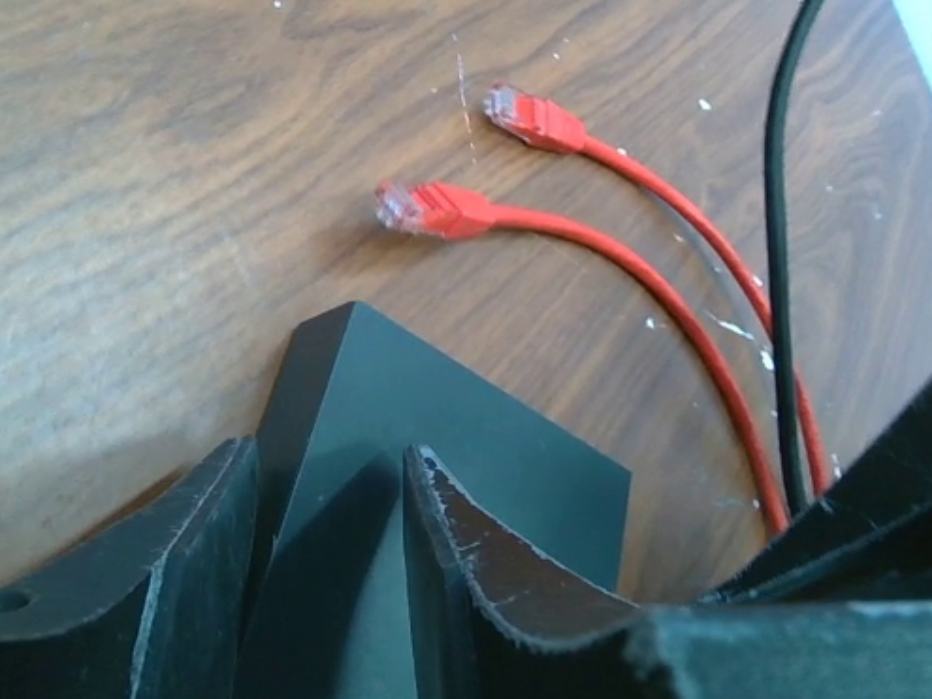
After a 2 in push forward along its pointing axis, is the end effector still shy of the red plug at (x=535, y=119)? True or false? True.
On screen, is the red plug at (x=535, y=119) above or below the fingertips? Above.
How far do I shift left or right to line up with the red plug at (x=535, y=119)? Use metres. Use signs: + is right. 0.064
